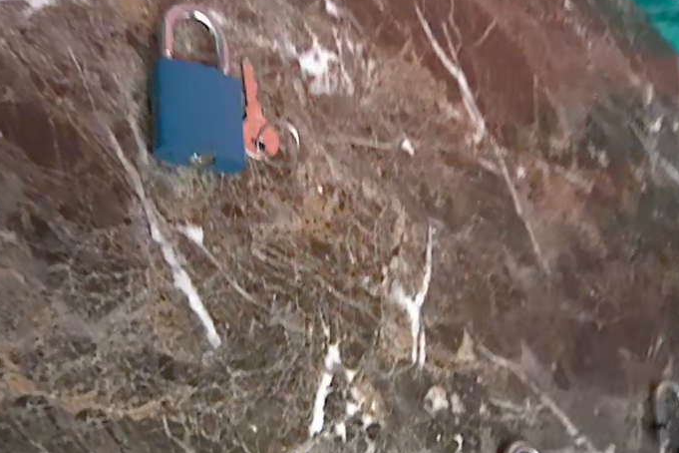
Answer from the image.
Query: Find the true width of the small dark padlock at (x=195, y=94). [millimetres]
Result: 38
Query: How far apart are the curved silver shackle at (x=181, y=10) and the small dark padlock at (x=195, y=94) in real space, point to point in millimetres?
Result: 34
